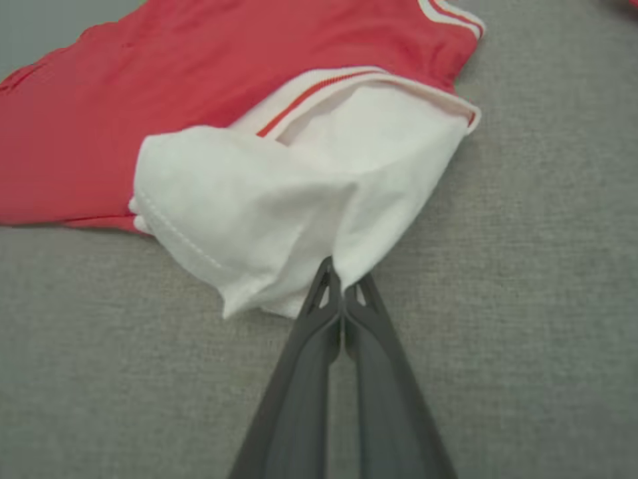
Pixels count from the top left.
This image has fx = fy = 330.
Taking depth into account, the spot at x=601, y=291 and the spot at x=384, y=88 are 100 mm apart.
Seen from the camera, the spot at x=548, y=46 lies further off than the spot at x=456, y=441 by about 63 mm.
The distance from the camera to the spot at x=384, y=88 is 126 mm.
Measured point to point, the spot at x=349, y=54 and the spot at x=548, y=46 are 97 mm apart.
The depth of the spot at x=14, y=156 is 220 mm.
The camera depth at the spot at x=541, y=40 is 153 mm.
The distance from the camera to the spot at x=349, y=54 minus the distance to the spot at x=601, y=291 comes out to 78 mm.
